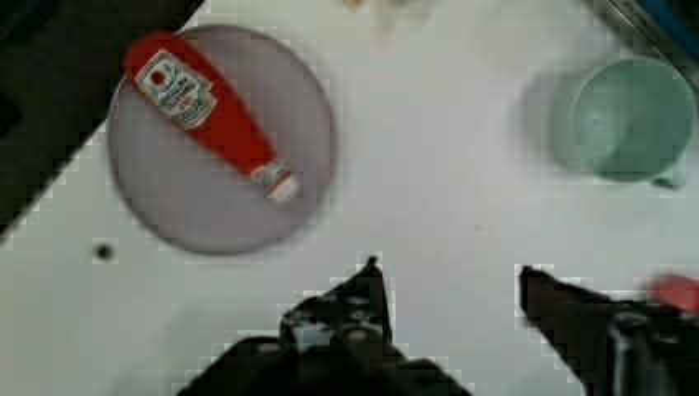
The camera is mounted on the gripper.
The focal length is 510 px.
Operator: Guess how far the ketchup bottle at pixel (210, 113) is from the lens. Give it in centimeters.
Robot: about 49.5 centimeters
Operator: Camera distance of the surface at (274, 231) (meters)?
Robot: about 0.556 meters
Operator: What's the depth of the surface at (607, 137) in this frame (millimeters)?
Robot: about 563 millimeters
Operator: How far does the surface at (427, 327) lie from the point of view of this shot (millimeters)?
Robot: about 565 millimeters
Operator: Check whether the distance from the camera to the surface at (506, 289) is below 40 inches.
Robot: yes
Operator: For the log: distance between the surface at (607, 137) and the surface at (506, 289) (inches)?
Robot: about 7.9 inches
